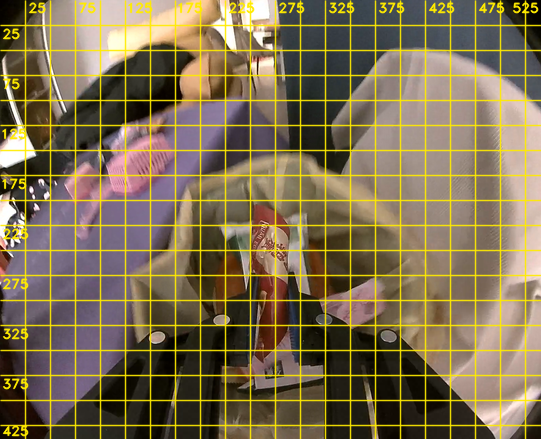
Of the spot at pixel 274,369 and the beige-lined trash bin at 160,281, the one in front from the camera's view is the spot at pixel 274,369.
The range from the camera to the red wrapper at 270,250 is 0.113 m.
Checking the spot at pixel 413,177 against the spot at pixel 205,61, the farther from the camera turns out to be the spot at pixel 205,61.
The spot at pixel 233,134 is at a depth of 0.311 m.
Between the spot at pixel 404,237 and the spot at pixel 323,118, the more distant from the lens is the spot at pixel 323,118.
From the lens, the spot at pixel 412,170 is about 0.128 m away.
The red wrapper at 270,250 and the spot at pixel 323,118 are 0.316 m apart.
